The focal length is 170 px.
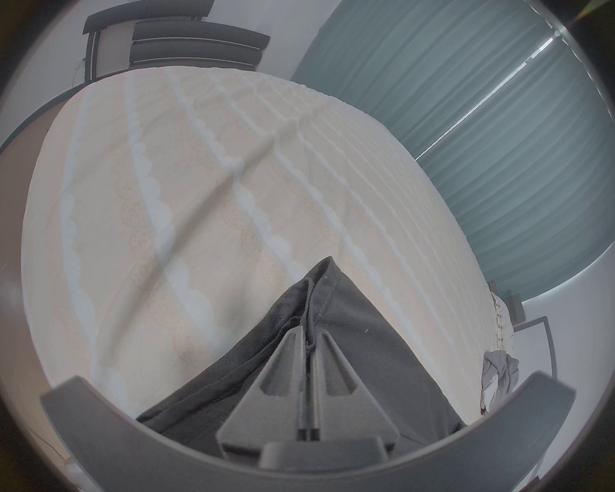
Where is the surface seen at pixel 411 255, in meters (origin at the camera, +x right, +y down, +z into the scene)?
(0.180, 0.016, 0.255)

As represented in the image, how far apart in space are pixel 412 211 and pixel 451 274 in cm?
19.8

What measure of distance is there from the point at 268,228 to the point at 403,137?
1.55m

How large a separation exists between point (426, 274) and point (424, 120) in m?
1.41

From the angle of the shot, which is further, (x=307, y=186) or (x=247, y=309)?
(x=307, y=186)

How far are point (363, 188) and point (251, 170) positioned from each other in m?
0.19

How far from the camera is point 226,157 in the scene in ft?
0.49

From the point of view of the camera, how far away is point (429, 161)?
3.465 feet

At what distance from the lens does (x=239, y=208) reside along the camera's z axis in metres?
0.14

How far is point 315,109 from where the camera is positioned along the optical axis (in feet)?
1.13

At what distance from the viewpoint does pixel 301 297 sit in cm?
12.1

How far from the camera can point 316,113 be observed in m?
0.34

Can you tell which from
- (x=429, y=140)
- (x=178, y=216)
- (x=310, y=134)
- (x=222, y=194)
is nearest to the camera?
(x=178, y=216)

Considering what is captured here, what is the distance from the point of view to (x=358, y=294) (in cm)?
15.1

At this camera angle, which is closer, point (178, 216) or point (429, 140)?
point (178, 216)

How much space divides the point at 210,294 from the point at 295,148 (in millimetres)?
214

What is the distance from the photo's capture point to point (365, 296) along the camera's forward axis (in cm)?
16.5

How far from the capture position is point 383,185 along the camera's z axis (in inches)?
12.60

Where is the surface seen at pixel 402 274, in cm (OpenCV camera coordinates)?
(13.7, 4.1, 21.6)

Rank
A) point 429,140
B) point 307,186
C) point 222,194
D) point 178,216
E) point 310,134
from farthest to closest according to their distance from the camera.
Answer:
point 429,140 > point 310,134 > point 307,186 > point 222,194 > point 178,216

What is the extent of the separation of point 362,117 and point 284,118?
0.64 m

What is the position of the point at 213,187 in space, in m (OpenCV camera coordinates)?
(-0.076, -0.048, 0.122)

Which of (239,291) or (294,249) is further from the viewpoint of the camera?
(294,249)
